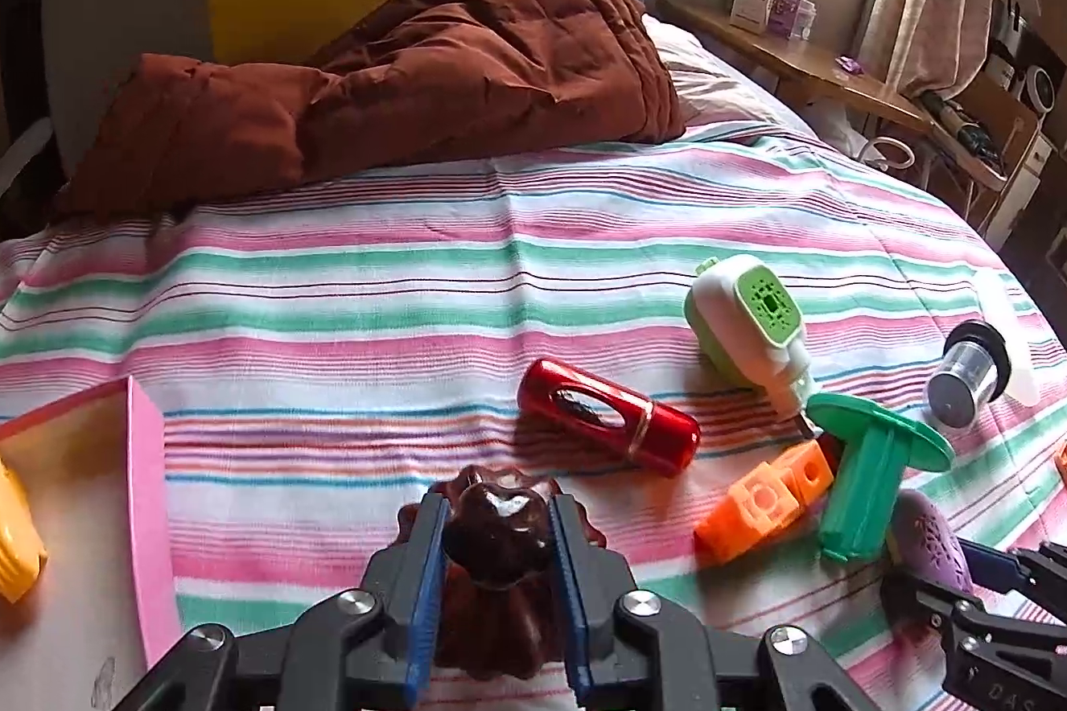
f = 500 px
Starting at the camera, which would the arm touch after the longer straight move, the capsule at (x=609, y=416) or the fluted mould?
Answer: The capsule
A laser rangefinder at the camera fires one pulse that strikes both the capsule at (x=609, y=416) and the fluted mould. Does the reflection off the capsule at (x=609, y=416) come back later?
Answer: Yes
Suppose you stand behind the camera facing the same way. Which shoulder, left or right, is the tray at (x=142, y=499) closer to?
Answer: Left
